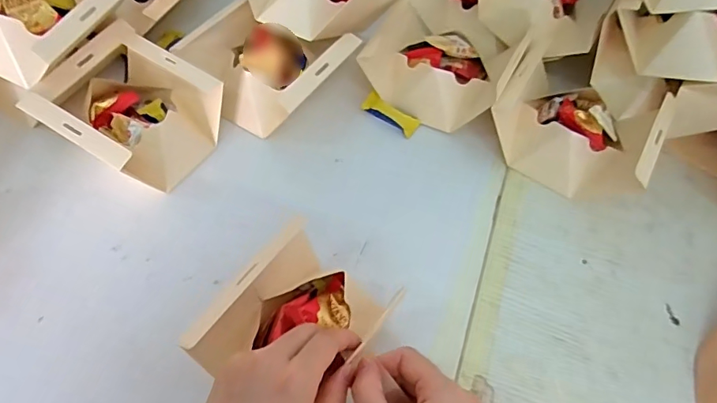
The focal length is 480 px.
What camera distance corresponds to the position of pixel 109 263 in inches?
16.70

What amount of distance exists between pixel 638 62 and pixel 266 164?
0.395 m

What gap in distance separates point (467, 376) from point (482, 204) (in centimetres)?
17.1

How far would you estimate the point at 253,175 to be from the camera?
0.493 metres

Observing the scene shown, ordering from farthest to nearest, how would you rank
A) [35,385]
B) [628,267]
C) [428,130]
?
[428,130], [628,267], [35,385]

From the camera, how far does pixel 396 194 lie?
494 mm

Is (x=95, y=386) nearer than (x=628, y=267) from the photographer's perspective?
Yes

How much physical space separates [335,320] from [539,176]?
0.268 m

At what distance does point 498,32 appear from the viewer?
55.3 cm

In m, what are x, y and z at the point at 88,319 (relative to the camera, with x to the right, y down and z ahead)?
(-0.225, 0.098, 0.400)

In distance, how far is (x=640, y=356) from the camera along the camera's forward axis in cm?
41.0

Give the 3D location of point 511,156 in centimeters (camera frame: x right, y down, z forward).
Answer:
(16.1, -4.7, 50.6)

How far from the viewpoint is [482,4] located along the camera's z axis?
0.545m

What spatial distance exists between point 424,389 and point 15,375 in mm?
317

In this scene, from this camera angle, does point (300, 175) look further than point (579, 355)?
Yes

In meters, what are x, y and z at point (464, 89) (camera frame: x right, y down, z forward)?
(0.114, -0.120, 0.515)

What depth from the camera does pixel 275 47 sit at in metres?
0.508

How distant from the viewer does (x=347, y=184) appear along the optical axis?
0.498 metres

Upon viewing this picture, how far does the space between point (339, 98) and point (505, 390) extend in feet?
1.109

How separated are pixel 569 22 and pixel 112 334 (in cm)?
57.8

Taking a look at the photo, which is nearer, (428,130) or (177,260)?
(177,260)

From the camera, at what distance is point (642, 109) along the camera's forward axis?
528mm

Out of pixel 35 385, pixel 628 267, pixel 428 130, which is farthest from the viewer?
pixel 428 130
